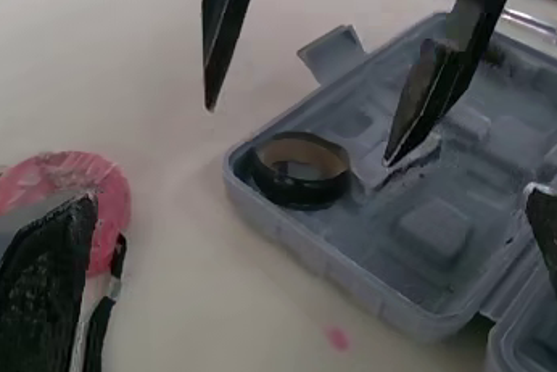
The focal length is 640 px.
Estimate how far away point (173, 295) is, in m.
0.229
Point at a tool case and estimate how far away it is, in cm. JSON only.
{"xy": [430, 245], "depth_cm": 24.6}
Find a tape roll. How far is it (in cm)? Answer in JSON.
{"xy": [301, 169], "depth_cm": 27.0}
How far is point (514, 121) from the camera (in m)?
0.310
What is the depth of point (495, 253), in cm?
23.8
